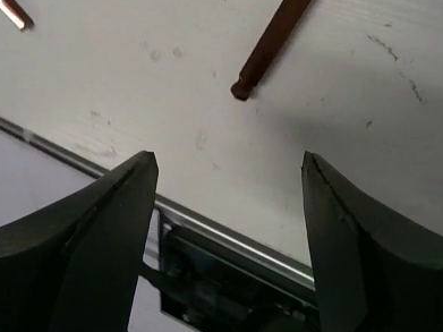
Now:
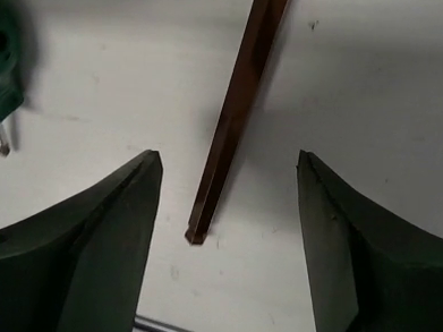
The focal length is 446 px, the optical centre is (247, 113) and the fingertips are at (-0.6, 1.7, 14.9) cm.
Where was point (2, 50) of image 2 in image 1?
out of view
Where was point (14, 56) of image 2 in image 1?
out of view
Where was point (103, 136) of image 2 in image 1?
out of view
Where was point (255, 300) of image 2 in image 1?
[276, 181]
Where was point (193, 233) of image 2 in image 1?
[240, 87]
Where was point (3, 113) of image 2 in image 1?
out of view
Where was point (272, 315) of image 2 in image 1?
[287, 201]
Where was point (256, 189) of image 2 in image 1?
[315, 55]
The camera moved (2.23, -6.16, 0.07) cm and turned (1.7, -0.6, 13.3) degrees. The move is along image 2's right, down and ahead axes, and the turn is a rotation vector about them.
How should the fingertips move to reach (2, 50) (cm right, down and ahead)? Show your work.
Same point in image 1: out of view, so can't triangulate
Depth ≈ 17.2 cm
Right of the camera = (x - centre x) × depth / focal length = (2 - 247) × 17.2 / 446 = -9.4 cm
Down from the camera = (y - centre y) × depth / focal length = (50 - 113) × 17.2 / 446 = -2.4 cm
Offset = (right, down, depth) - fingertips = (-9.4, -2.4, 17.2) - (-0.6, 1.7, 14.9) = (-8.8, -4.1, 2.3) cm
If I closed now, would that point be between the fingertips? no
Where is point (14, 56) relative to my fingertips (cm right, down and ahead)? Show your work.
Same point in image 1: out of view, so can't triangulate
Depth ≈ 17.9 cm
Right of the camera = (x - centre x) × depth / focal length = (14 - 247) × 17.9 / 446 = -9.4 cm
Down from the camera = (y - centre y) × depth / focal length = (56 - 113) × 17.9 / 446 = -2.3 cm
Offset = (right, down, depth) - fingertips = (-9.4, -2.3, 17.9) - (-0.6, 1.7, 14.9) = (-8.8, -4.0, 3.0) cm
If I closed now, would that point be between the fingertips? no
